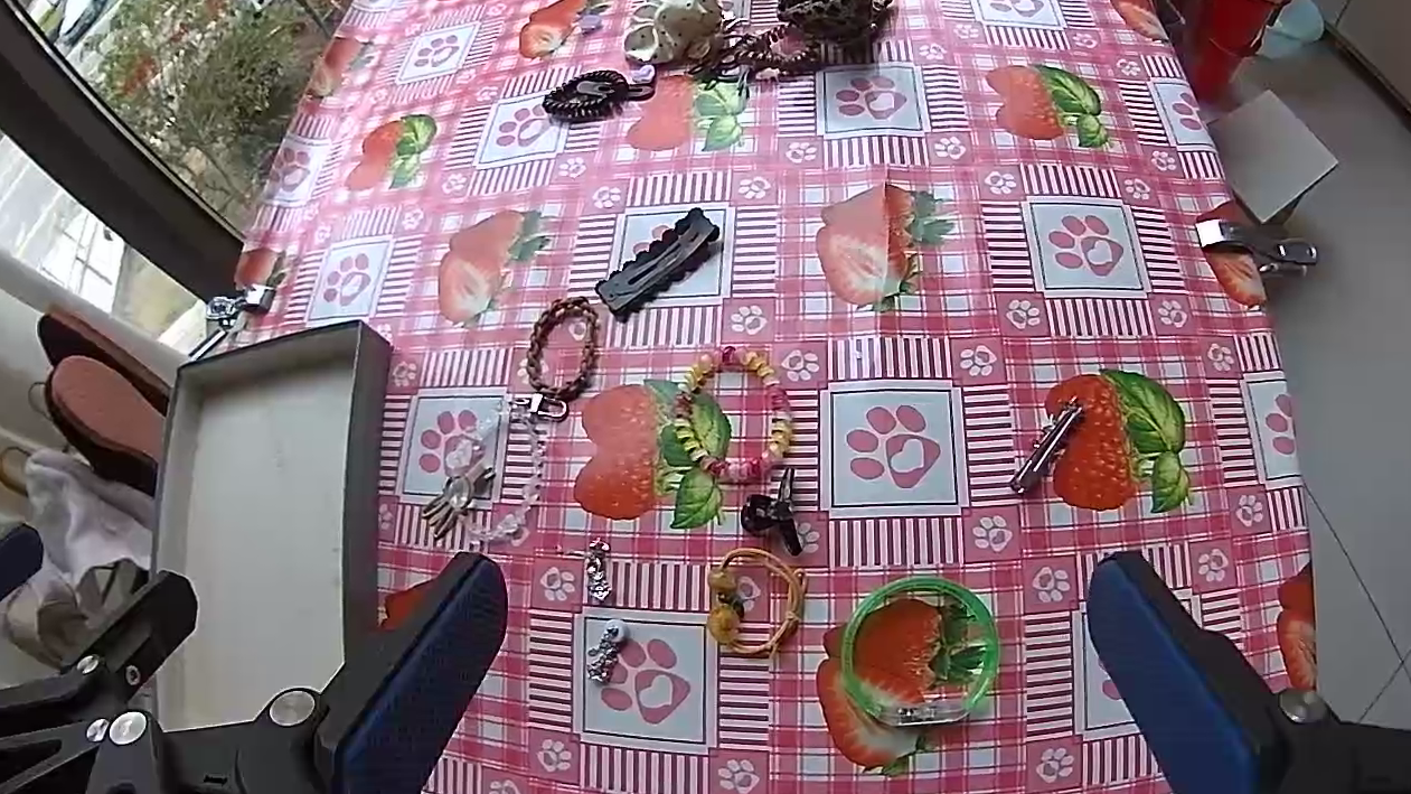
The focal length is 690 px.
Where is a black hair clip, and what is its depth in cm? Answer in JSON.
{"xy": [690, 239], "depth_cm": 40.8}
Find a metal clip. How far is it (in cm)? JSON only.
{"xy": [1070, 414], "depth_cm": 34.9}
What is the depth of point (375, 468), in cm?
36.7
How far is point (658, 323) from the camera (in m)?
0.397
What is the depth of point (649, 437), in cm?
37.0
